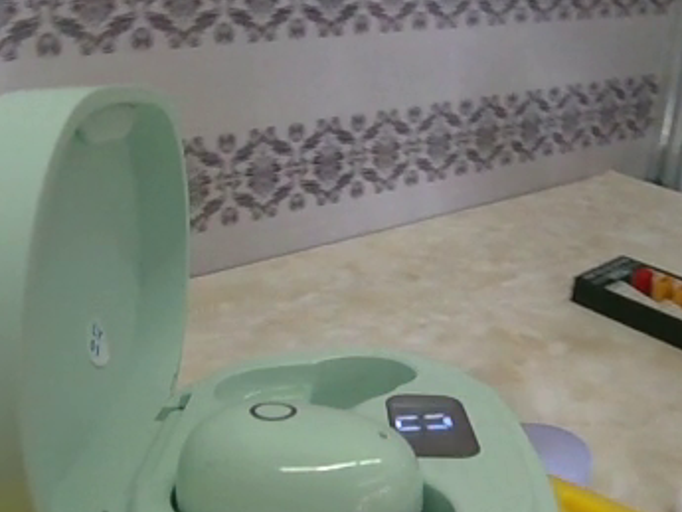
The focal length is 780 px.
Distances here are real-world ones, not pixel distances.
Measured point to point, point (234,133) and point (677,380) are 336 millimeters apart.
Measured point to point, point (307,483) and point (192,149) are 502 millimeters apart.
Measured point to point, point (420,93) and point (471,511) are 613 millimeters apart.
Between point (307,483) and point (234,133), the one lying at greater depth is point (234,133).
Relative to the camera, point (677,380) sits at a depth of 472 millimeters.
